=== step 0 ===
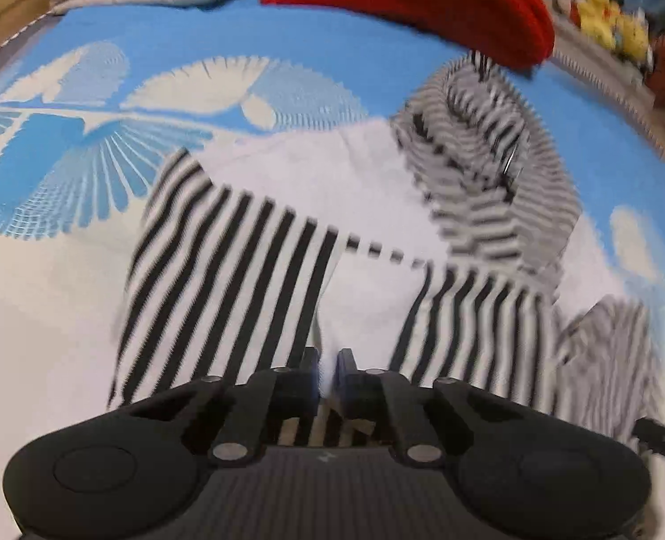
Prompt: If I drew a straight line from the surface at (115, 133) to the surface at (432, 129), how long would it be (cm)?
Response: 30.9

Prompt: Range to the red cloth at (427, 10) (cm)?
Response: 43.5

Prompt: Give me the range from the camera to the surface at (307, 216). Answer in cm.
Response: 22.5

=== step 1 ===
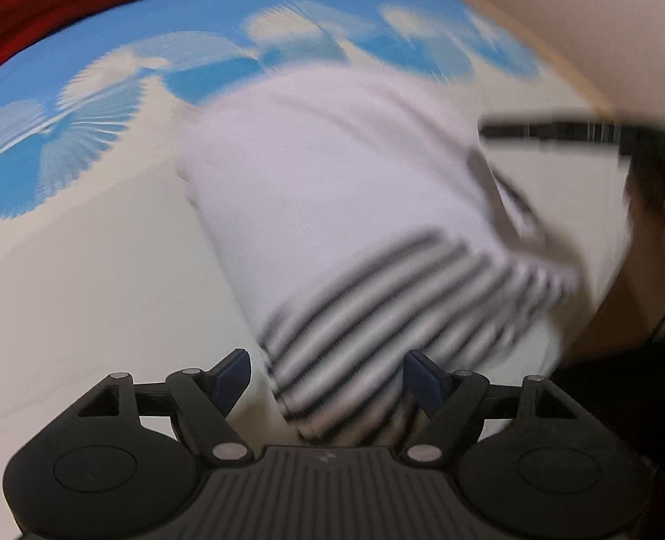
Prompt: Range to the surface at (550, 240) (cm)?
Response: 30.8

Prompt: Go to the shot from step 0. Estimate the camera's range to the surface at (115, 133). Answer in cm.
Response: 24.4

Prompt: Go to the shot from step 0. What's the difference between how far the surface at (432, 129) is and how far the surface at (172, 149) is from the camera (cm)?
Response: 5.4

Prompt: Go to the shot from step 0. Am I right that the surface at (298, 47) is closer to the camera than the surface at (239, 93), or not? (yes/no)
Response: No

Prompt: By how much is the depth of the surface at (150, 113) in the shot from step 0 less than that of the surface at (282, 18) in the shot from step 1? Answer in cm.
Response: 17.6

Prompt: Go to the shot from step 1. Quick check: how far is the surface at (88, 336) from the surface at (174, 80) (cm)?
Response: 31.9

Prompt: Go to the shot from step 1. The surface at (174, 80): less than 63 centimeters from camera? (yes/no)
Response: Yes

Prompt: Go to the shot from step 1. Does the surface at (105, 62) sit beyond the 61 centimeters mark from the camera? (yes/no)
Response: No

